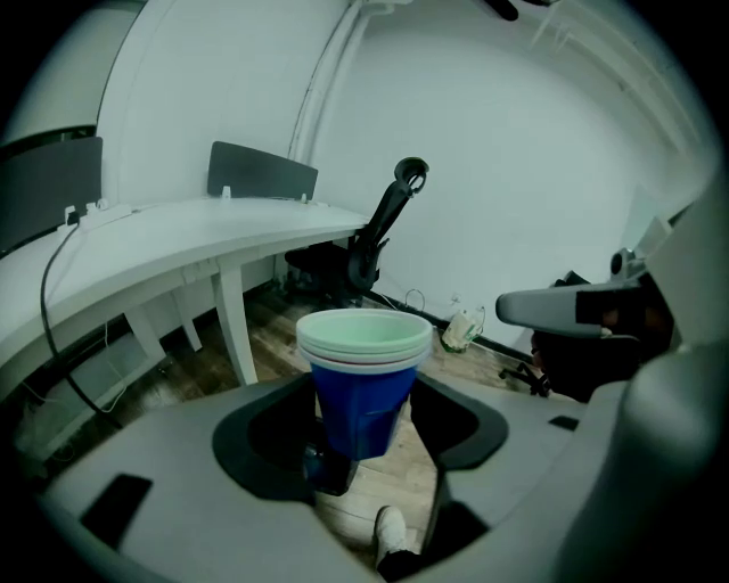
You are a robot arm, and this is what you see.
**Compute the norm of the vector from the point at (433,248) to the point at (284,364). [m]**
1.374 m

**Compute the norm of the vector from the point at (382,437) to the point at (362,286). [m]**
0.954 m

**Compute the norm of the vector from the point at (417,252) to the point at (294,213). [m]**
1.089 m

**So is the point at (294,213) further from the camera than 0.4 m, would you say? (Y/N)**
Y

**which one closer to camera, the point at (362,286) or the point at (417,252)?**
The point at (362,286)

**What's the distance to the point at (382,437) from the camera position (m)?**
0.079 m

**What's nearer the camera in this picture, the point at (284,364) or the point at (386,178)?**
The point at (284,364)

